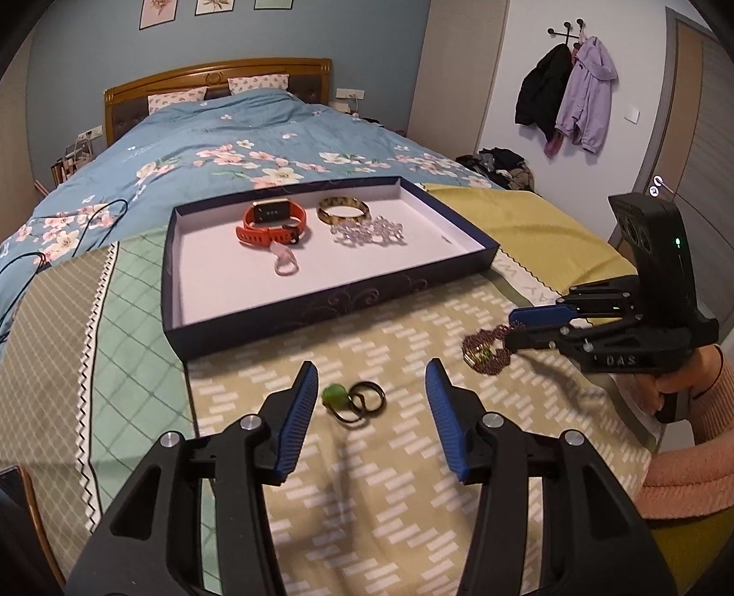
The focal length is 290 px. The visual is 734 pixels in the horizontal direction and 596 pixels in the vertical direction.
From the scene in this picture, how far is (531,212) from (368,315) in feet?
1.36

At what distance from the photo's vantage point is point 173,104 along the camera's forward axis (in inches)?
48.08

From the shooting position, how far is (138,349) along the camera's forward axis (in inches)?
6.09

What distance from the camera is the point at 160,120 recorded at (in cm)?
114.9

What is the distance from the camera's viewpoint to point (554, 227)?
16.34 inches

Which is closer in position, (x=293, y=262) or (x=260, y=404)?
(x=260, y=404)

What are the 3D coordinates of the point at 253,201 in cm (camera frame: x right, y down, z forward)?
(-13.0, -10.9, 29.5)

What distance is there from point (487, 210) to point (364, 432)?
1.292ft

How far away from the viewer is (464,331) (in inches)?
8.55

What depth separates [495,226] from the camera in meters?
0.37

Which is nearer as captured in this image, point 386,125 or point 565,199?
point 565,199

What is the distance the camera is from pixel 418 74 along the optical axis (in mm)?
2039

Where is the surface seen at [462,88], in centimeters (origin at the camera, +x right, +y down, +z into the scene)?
(74.8, -165.1, 171.7)

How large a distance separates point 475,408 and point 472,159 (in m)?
1.92

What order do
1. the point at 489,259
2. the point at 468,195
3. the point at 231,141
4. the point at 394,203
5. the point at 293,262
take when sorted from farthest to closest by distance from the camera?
the point at 231,141 → the point at 468,195 → the point at 394,203 → the point at 489,259 → the point at 293,262

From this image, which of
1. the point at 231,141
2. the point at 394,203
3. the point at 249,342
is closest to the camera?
the point at 249,342

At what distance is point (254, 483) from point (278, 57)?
2.43 metres

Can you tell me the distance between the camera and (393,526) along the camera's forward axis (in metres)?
0.11

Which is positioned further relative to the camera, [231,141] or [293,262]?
[231,141]

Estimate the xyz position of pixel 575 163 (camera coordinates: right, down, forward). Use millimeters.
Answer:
(1219, -782, 1201)

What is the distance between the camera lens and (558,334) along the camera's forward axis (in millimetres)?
168

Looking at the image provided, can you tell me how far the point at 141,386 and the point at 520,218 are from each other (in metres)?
0.53

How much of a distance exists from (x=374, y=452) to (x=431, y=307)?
131 mm
